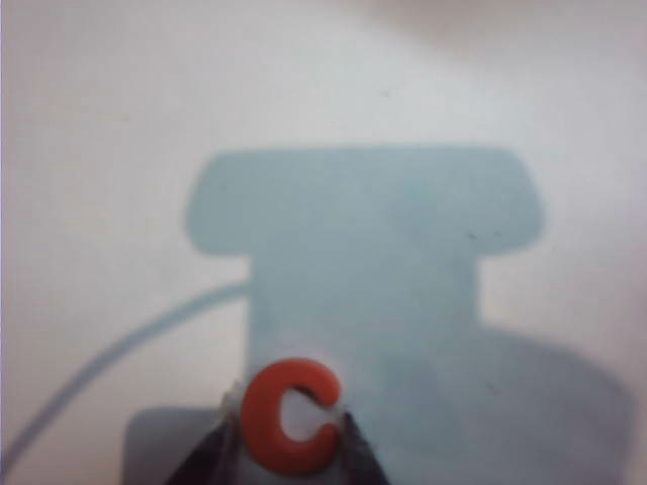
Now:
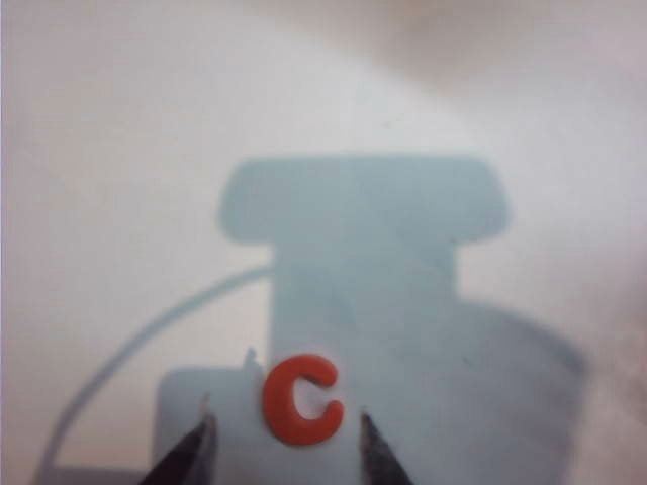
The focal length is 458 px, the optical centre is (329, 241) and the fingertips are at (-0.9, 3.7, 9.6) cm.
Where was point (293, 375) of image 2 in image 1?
[281, 386]
